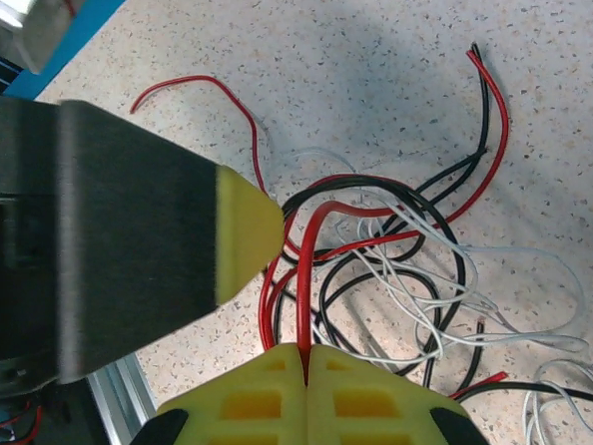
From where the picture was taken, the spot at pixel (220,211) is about 9.4 centimeters away.
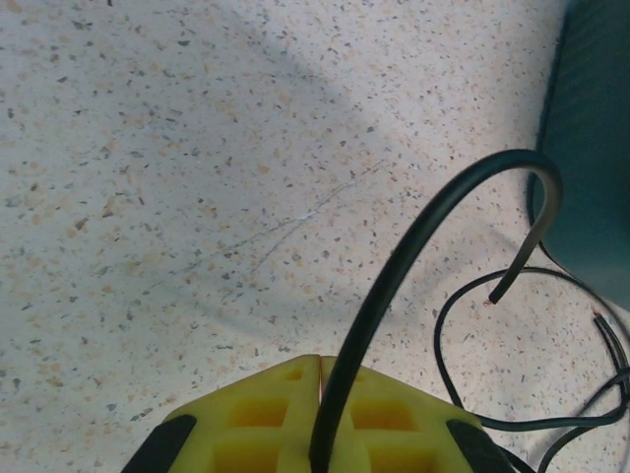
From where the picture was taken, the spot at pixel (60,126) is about 13.0 centimeters away.
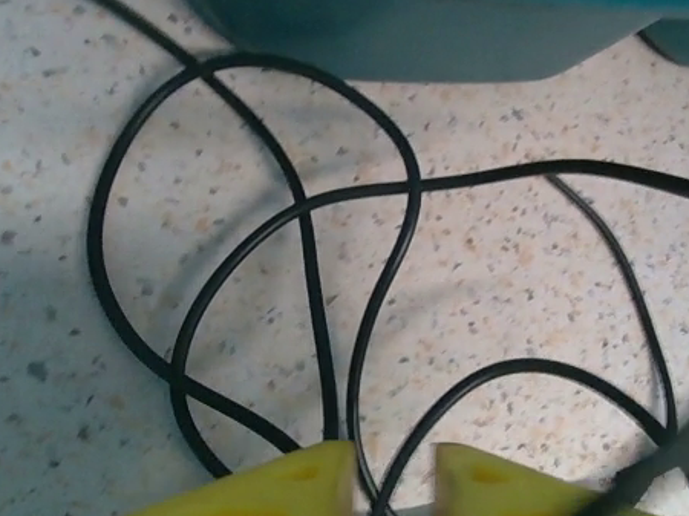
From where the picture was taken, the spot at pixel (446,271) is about 16.9 centimeters away.
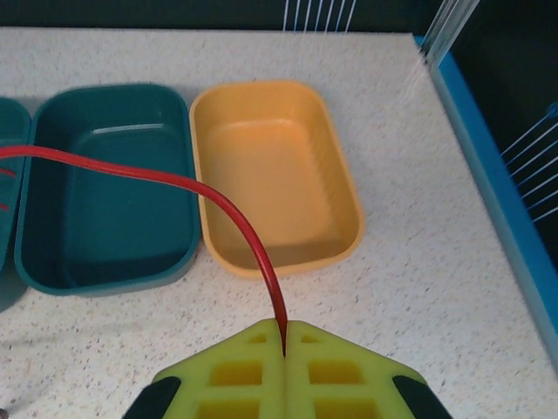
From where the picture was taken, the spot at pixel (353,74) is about 54.0 centimeters away.
